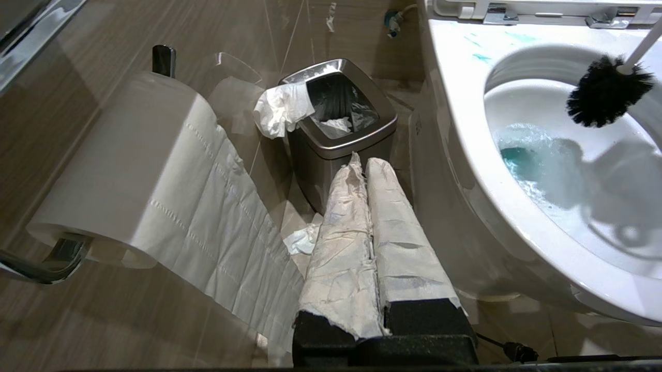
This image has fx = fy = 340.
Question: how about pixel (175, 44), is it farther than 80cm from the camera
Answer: Nope.

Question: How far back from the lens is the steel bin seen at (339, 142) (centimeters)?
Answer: 60.4cm.

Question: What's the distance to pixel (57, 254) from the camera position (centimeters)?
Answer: 15.4cm.

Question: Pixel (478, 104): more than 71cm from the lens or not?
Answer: Nope.

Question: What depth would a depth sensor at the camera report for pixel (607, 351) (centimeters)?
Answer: 70.1cm.

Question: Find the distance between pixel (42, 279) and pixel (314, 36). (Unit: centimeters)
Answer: 101.7cm.

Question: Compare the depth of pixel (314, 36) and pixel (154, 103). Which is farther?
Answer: Pixel (314, 36).

